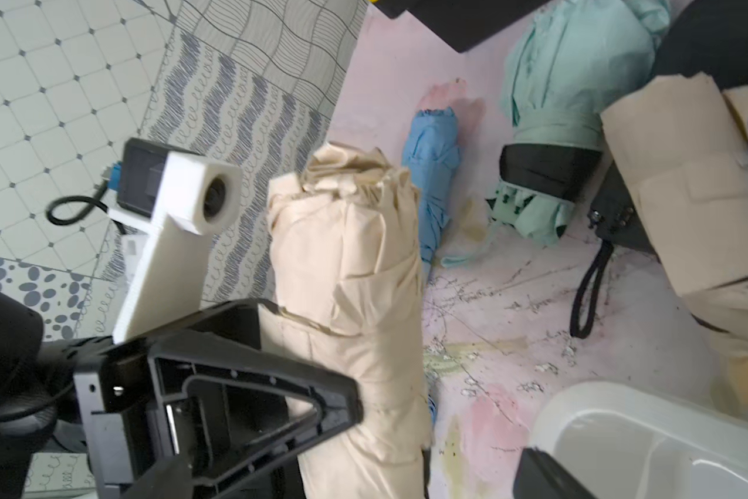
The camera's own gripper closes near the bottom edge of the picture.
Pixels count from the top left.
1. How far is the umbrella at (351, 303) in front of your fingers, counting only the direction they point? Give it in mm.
Close to 59 millimetres.
